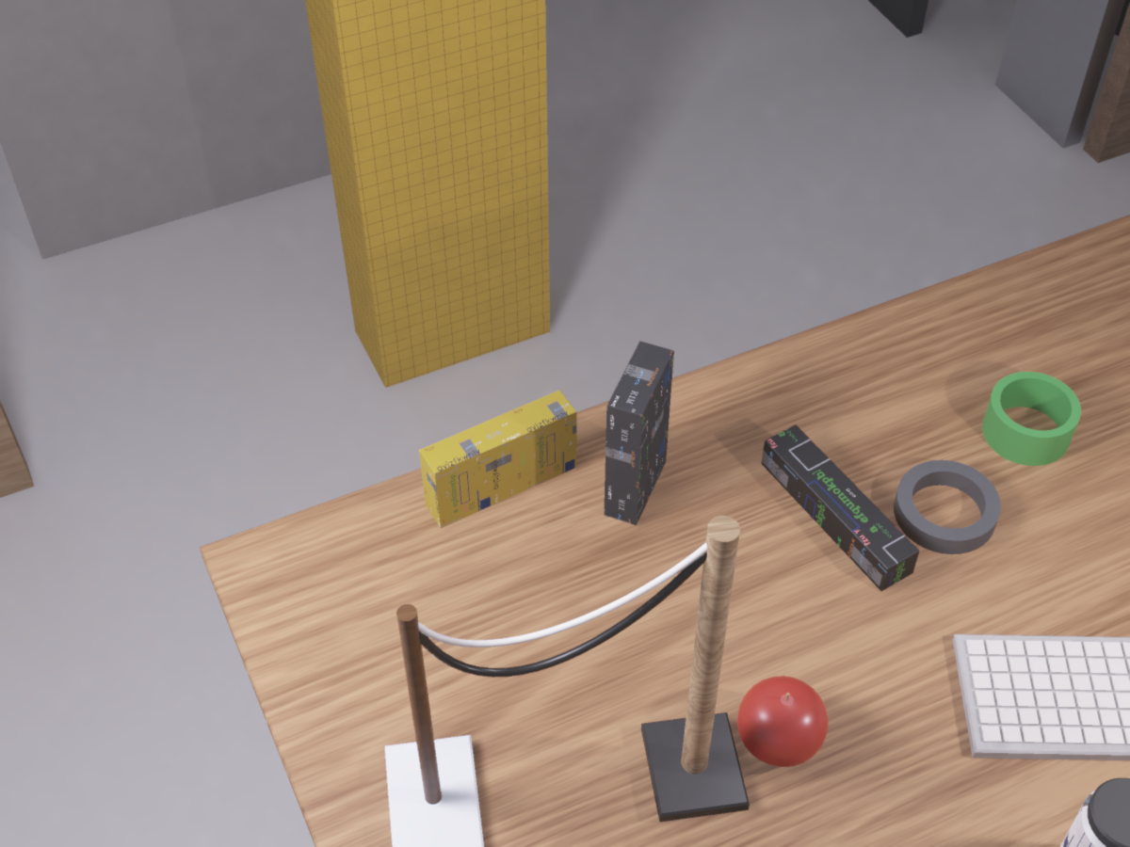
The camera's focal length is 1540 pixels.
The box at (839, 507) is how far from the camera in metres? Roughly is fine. 1.6
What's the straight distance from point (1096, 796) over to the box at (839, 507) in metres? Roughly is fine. 0.4
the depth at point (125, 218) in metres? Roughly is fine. 3.3
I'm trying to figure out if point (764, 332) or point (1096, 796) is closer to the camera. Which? point (1096, 796)
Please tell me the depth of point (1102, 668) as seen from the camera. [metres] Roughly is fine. 1.5
